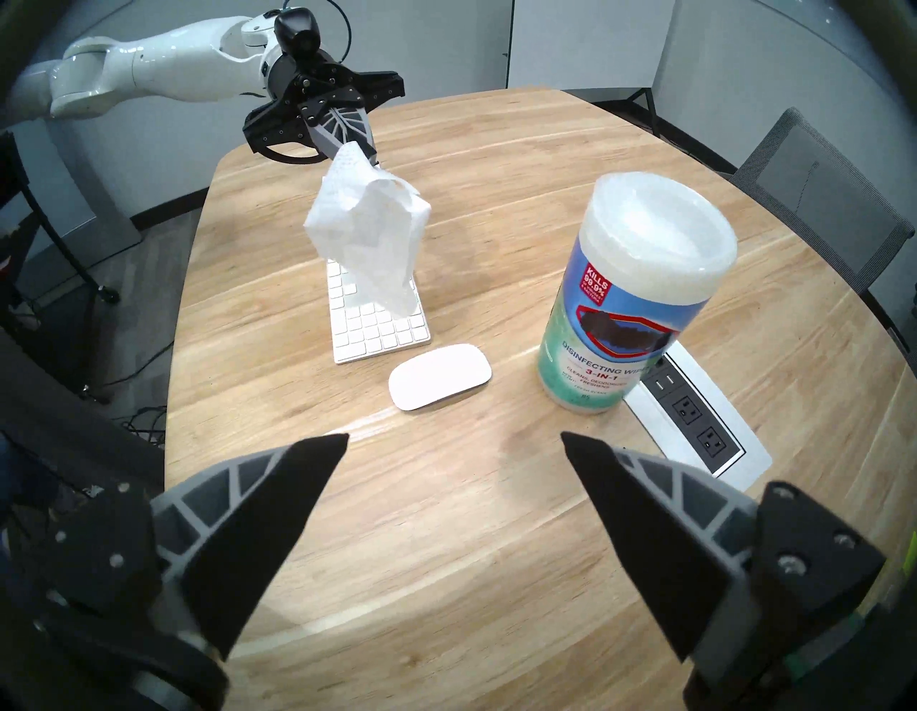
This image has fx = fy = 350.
From the camera's view, does the tall wipe canister sit to the right or to the left of the glossy white mouse?
right

how far and which way, in camera directions (left/right, up/down, forward/back), is the slim white keyboard at column 364, row 329 from the tall wipe canister at column 654, row 250?
left: 22.7 cm, then down: 3.6 cm, then forward: 22.2 cm

Which way, closer to the camera or farther from it, must the tall wipe canister be carried to arrive at the glossy white mouse?
farther

On screen, is the glossy white mouse positioned down or up compared with the tall wipe canister?
down

